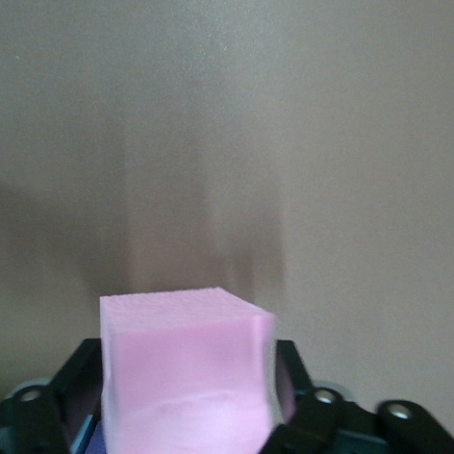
**Question:** does the pink block at (x=185, y=362) fall within 4cm of gripper tips
Yes or no?
**Answer:** yes

